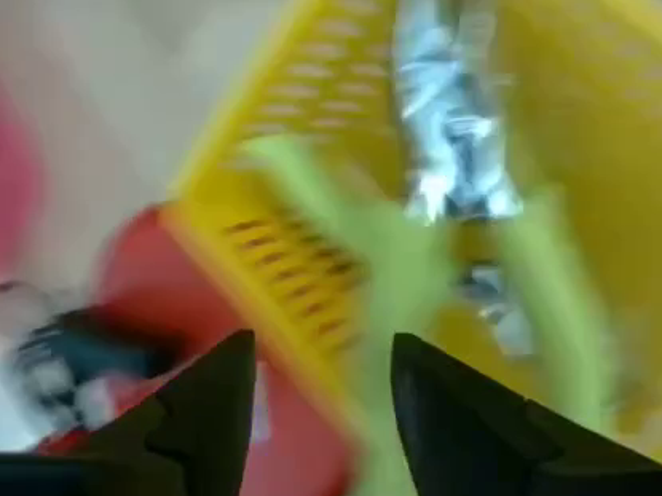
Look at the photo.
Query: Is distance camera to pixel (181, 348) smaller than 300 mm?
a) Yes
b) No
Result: a) Yes
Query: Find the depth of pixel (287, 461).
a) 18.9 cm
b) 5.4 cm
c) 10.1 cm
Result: a) 18.9 cm
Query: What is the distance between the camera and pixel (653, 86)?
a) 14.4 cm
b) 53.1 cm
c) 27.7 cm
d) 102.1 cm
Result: a) 14.4 cm
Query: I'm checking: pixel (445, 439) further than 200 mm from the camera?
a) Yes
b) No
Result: b) No
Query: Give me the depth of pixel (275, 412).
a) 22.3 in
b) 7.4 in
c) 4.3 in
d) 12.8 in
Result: b) 7.4 in
